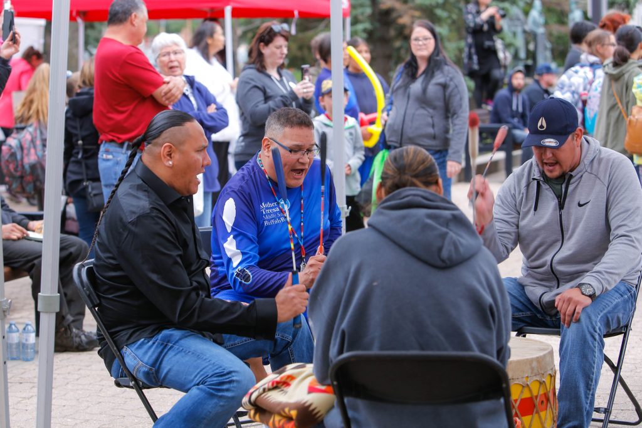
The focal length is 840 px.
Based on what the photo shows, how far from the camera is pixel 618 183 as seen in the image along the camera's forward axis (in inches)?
143

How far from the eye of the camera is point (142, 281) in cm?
297

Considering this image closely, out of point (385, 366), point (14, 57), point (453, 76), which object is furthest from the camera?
point (14, 57)

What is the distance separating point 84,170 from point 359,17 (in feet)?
33.9

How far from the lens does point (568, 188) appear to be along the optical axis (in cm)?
373

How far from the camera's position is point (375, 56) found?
53.8ft

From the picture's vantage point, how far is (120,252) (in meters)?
3.00

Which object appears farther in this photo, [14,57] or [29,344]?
[14,57]

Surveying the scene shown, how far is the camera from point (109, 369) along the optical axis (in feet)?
10.9

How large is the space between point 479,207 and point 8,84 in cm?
863

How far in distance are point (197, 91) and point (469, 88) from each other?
439 inches

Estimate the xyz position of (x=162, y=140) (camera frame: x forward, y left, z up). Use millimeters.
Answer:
(3125, 591, 275)

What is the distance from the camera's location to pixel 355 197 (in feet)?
22.8

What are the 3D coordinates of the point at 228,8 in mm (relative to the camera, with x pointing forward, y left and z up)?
(8742, 962, 2140)

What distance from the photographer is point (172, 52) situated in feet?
19.9

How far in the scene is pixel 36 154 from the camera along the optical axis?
7.52 m

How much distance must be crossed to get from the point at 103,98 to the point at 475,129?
9.77 ft

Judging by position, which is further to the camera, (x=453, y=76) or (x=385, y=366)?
(x=453, y=76)

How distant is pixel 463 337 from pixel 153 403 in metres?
2.57

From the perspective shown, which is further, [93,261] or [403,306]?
[93,261]

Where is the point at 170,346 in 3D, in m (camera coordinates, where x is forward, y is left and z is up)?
(3.06, 0.55, -0.48)

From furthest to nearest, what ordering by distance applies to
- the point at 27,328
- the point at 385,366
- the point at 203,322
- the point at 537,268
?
the point at 27,328, the point at 537,268, the point at 203,322, the point at 385,366

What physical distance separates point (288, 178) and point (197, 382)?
1.04 m
